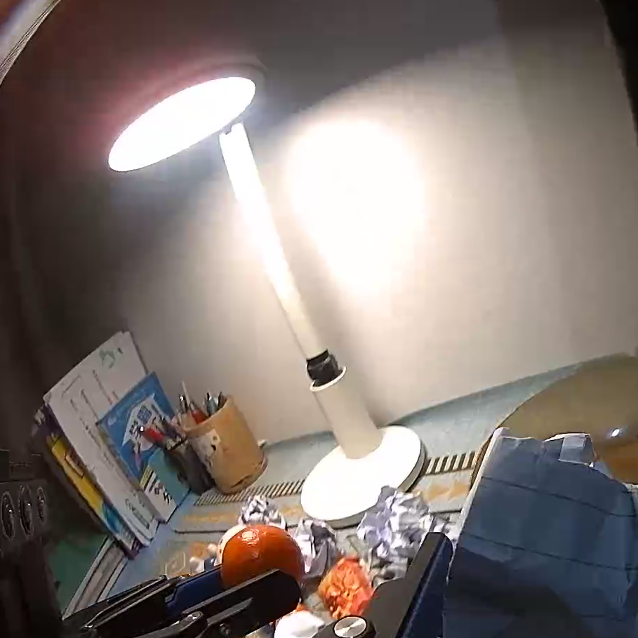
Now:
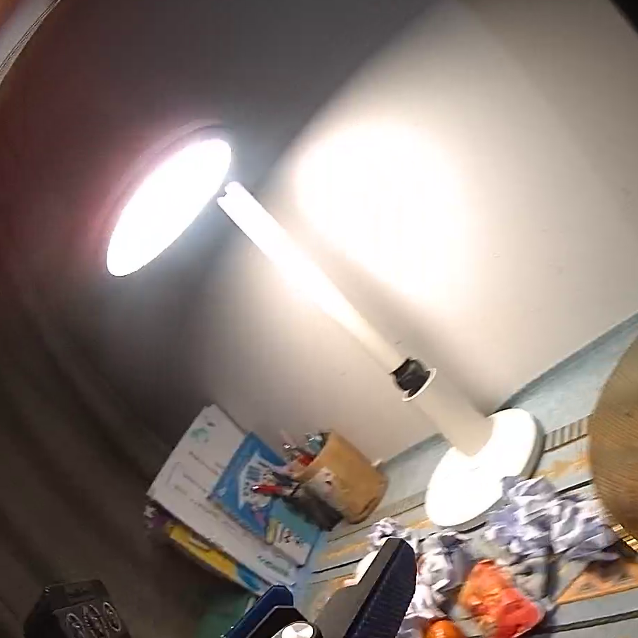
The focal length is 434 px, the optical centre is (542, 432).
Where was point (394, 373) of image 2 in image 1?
[308, 361]
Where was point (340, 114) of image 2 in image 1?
[357, 103]
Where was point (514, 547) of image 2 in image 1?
[380, 551]
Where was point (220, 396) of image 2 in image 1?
[138, 326]
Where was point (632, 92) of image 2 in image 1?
[610, 180]
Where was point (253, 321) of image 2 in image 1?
[197, 264]
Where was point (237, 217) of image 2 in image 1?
[228, 161]
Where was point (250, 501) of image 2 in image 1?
[133, 441]
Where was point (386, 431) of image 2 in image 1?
[279, 414]
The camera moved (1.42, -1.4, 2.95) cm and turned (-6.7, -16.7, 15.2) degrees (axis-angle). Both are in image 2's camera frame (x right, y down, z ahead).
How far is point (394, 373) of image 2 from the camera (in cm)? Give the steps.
Same point in image 1: (308, 361)
Lens distortion: too large to triangulate
Depth ~ 43.3 cm
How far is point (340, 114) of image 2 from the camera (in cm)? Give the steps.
Same point in image 1: (357, 103)
Lens distortion: too large to triangulate
Depth ~ 30.3 cm
